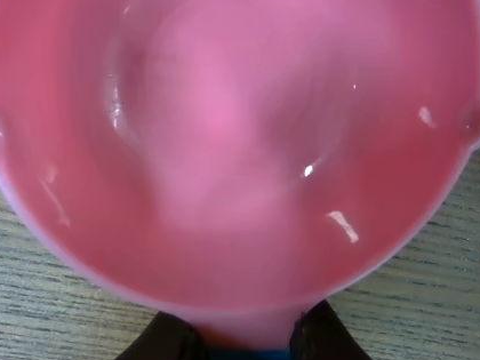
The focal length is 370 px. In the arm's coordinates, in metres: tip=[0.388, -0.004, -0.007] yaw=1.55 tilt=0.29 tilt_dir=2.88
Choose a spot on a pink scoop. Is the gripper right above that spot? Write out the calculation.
Pink scoop: at (224, 120)
Spot straight below the gripper: (246, 291)
Error right in the image ≈ -0.005 m
Error up in the image ≈ 0.044 m
Image right, in the arm's axes = (cos(yaw), sin(yaw)) = (cos(1.55), sin(1.55)) = (0.021, 1.000)
Image up, in the arm's axes = (-sin(yaw), cos(yaw)) = (-1.000, 0.021)
Move = error right * image right + error up * image up = -0.005 * (0.021, 1.000) + 0.044 * (-1.000, 0.021) = (-0.044, -0.004) m
Goal = tip + move = (0.388, -0.004) + (-0.044, -0.004) = (0.344, -0.008) m
Length of the move = sqrt((-0.044)^2 + (-0.004)^2) = 0.044 m
Lined up (within 0.02 m)? 0.044 >= 0.02, so no
